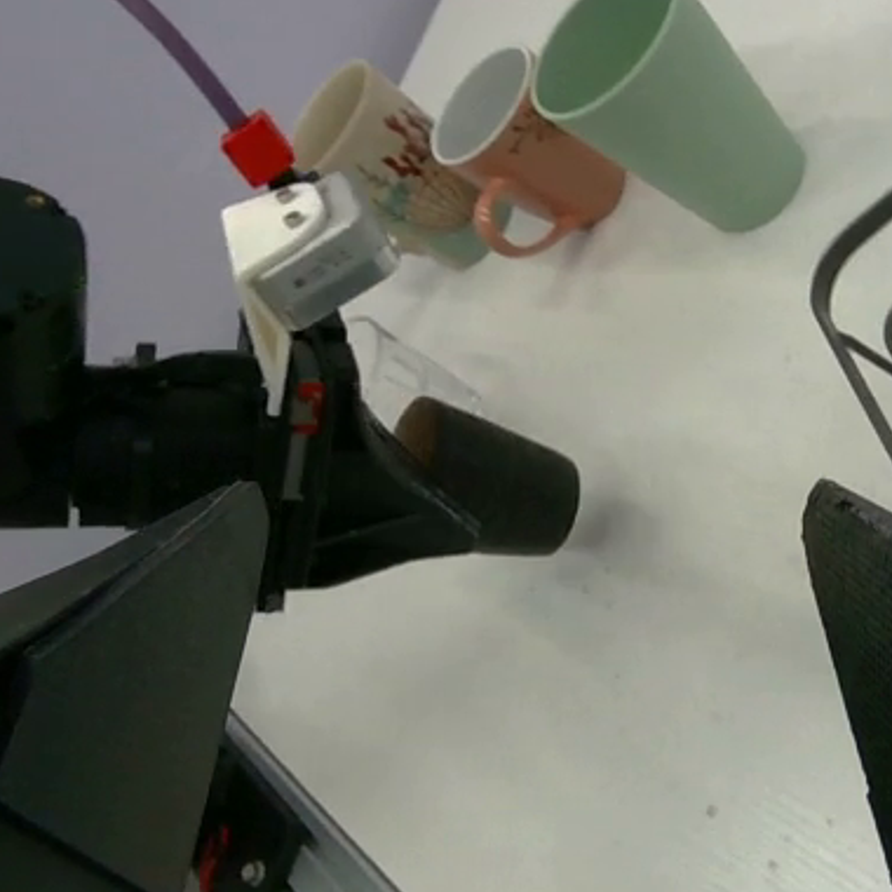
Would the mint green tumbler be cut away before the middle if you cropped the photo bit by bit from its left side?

no

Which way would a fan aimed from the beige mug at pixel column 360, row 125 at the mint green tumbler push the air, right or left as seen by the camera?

right

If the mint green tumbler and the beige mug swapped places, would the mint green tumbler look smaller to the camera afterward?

yes

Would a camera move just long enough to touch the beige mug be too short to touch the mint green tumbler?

no

